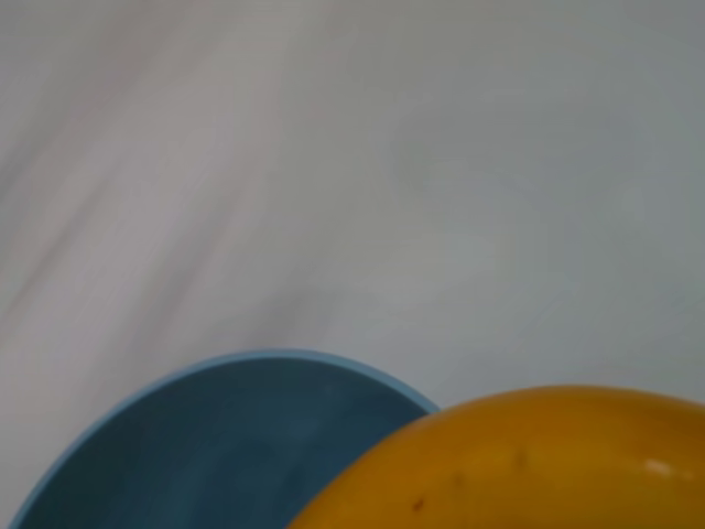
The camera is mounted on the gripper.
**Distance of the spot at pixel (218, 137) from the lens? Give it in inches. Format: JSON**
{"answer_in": 14.8}

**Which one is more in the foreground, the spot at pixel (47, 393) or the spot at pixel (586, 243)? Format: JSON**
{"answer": "spot at pixel (586, 243)"}

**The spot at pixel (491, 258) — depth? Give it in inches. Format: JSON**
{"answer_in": 11.0}

